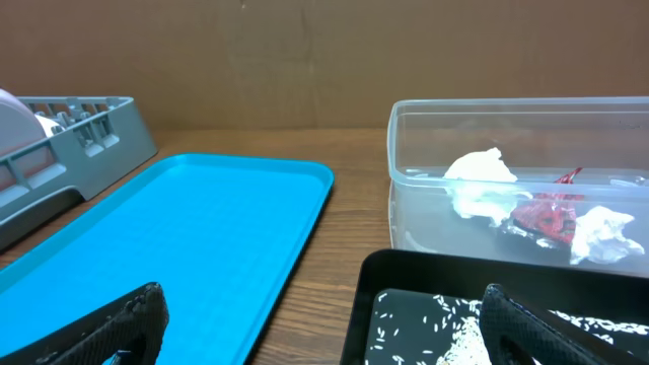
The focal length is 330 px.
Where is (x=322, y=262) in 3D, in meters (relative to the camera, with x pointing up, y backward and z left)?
(-0.084, -0.342, -0.001)

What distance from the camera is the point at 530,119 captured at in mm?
390

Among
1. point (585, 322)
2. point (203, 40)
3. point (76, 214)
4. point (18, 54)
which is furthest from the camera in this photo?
point (18, 54)

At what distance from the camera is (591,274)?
0.816ft

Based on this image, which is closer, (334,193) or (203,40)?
(334,193)

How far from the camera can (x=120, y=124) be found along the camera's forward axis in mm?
529

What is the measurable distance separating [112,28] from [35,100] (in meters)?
0.227

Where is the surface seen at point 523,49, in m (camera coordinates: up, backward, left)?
(0.204, -0.502, -0.312)

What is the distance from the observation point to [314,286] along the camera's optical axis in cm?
31.6

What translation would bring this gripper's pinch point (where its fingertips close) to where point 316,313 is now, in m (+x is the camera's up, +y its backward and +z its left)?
(-0.082, -0.196, 0.004)

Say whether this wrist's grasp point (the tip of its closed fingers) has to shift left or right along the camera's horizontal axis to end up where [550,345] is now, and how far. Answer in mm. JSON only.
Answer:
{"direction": "right", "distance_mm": 47}

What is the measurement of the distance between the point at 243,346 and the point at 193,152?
0.416 m

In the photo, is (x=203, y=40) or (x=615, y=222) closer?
(x=615, y=222)

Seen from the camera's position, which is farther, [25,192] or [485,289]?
[25,192]

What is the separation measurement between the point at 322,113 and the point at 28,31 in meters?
0.614

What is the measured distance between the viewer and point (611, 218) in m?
0.262

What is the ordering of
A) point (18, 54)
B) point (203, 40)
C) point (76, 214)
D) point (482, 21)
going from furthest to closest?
point (18, 54) → point (203, 40) → point (482, 21) → point (76, 214)

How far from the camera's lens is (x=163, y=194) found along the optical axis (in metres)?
0.477

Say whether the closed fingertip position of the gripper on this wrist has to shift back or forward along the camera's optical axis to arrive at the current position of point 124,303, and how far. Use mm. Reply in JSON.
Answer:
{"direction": "back", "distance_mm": 18}

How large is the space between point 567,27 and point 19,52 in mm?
1015

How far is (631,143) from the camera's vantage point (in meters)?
0.380

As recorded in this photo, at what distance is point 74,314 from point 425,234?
339 millimetres

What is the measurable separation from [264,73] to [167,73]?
0.655 feet

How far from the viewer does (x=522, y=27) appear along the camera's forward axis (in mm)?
488

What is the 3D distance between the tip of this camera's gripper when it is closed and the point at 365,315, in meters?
0.200

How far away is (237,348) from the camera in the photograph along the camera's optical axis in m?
0.267

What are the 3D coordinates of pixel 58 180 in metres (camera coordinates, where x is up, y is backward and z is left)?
(0.000, -0.443, 0.358)
